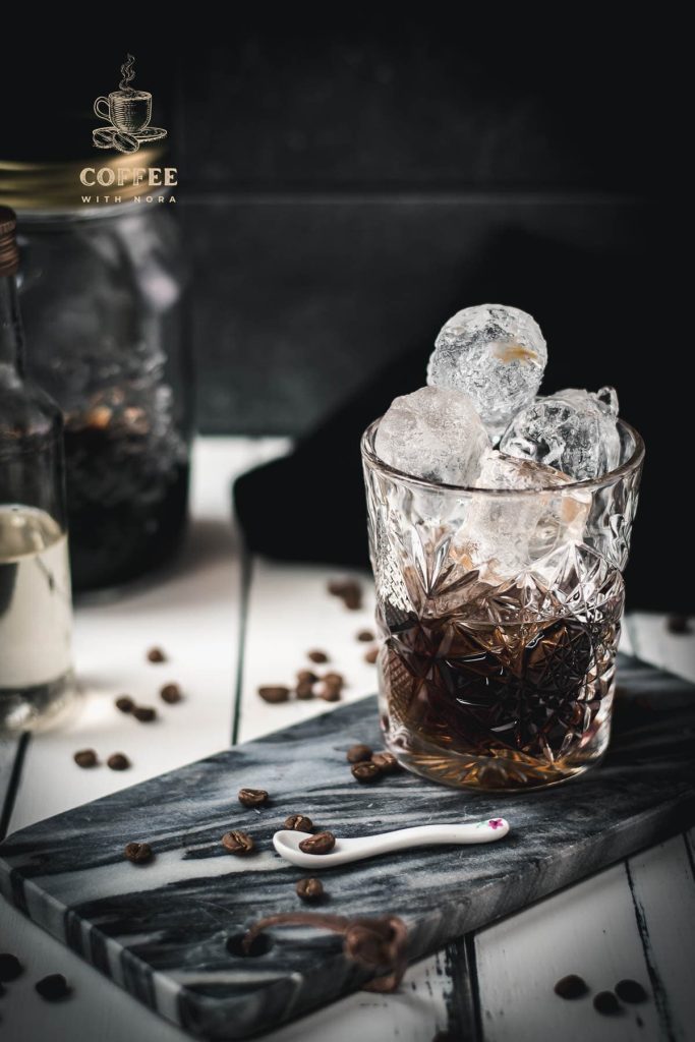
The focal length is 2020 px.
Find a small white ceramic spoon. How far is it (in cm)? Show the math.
Pixel: (386, 841)
Endpoints: (277, 852), (509, 828)
Size in pixels = √((509 − 277)² + (852 − 828)²) = 233 px
True size ≈ 7.1 cm
Distance from the camera = focal length × true size ÷ size in pixels = 2020 × 7.1 ÷ 233 = 61.6 cm
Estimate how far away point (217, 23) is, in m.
0.875
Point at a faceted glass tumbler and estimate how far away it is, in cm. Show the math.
Pixel: (500, 620)
Endpoints: (486, 786), (509, 491)
Size in pixels = √((509 − 486)² + (786 − 491)²) = 296 px
True size ≈ 9.2 cm
Distance from the camera = focal length × true size ÷ size in pixels = 2020 × 9.2 ÷ 296 = 62.8 cm
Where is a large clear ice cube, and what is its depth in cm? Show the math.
Pixel: (490, 360)
Endpoints: (464, 308), (517, 410)
Size in pixels = √((517 − 464)² + (410 − 308)²) = 115 px
True size ≈ 3.6 cm
Distance from the camera = focal length × true size ÷ size in pixels = 2020 × 3.6 ÷ 115 = 63.2 cm
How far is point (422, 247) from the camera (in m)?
0.922
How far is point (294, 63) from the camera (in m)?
0.881
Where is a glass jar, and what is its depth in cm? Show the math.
Pixel: (114, 379)
Endpoints: (98, 207), (132, 578)
Size in pixels = √((132 − 98)² + (578 − 207)²) = 373 px
True size ≈ 14.5 cm
Distance from the camera = focal length × true size ÷ size in pixels = 2020 × 14.5 ÷ 373 = 78.5 cm
